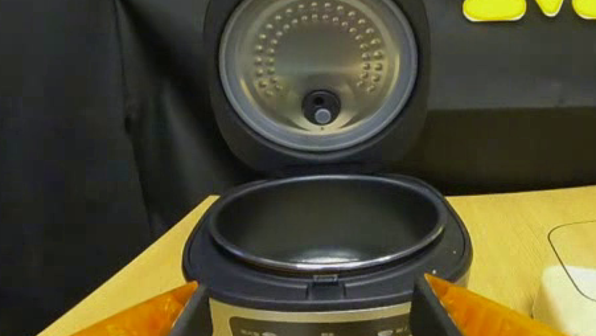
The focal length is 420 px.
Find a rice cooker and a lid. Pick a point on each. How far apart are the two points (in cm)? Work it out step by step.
Rice cooker: pixel (315, 244), depth: about 38.9 cm
Lid: pixel (315, 12), depth: about 38.9 cm
Offset across the image: about 25.3 cm
Depth offset = 38.9 - 38.9 = 0.0 cm
Total distance = sqrt(offset across the image^2 + depth offset^2) = sqrt(25.3^2 + 0.0^2) = 25.3 cm
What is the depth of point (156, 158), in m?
0.887
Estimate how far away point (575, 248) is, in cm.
45.3
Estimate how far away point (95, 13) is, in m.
0.780
